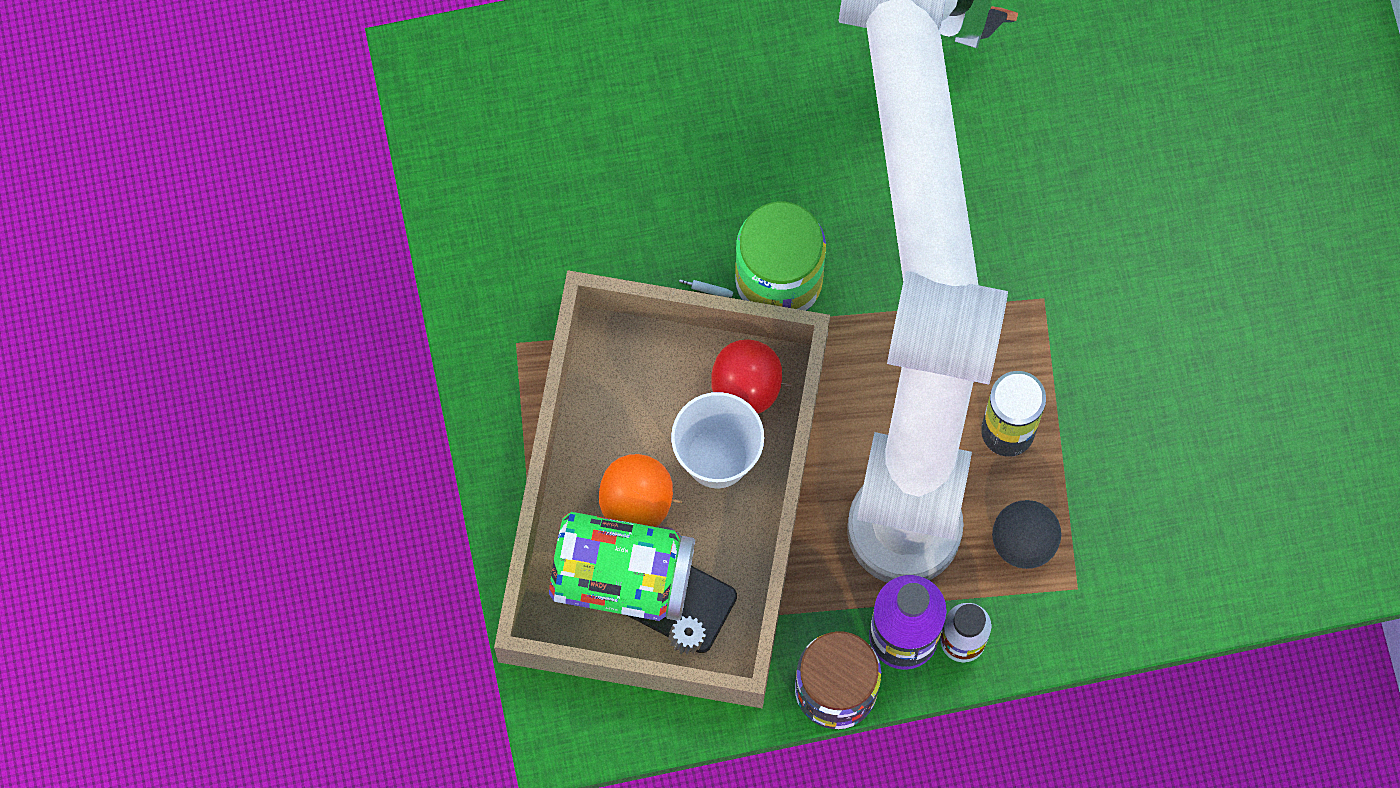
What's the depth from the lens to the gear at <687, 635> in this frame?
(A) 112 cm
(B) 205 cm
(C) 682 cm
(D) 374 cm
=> D
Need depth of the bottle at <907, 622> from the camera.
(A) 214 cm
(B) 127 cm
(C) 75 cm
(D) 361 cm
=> D
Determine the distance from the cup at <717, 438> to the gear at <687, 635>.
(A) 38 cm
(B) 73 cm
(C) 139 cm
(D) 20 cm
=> D
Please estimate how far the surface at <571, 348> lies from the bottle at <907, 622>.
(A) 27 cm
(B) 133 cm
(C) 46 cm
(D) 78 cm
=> C
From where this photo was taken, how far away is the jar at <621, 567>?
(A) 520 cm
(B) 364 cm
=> B
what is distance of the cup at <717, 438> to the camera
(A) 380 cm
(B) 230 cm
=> A
